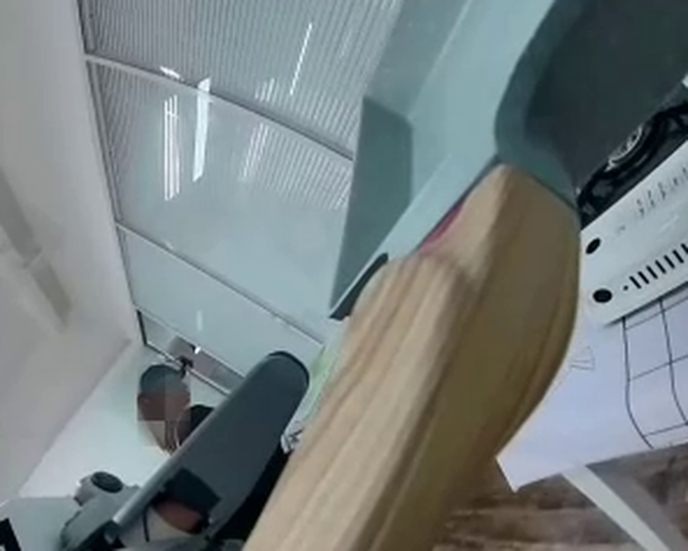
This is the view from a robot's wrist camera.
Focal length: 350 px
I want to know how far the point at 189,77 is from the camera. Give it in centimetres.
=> It's about 124 cm away.
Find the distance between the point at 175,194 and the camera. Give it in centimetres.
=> 171 cm.
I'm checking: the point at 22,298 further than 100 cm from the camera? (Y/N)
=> Y.
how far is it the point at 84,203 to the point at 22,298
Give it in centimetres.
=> That's roughly 170 cm.
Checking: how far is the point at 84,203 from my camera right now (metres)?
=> It's 1.97 m away.
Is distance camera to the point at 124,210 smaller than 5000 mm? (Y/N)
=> Y.
